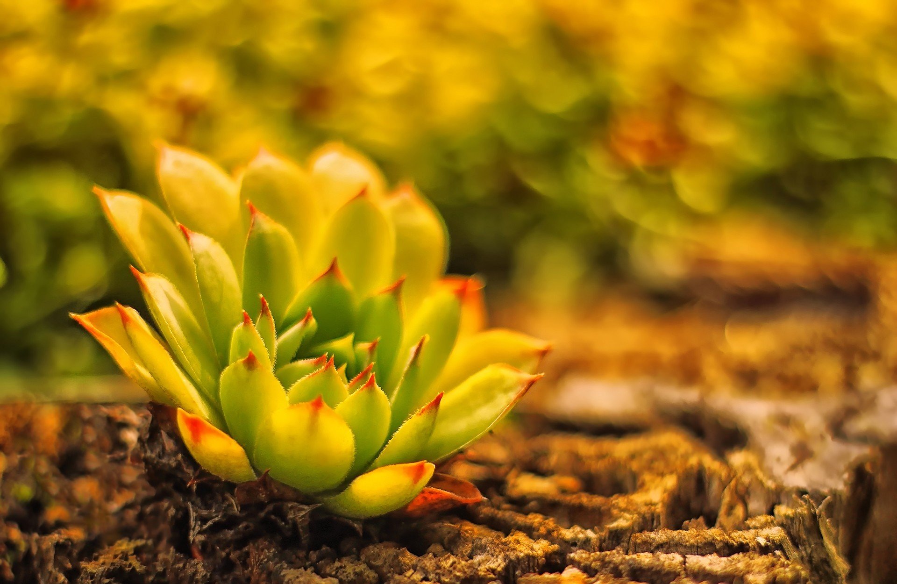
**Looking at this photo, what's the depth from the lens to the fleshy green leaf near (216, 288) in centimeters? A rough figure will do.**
14 cm

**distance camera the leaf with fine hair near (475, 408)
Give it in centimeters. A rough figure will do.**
14 cm

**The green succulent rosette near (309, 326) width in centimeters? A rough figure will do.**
6 cm

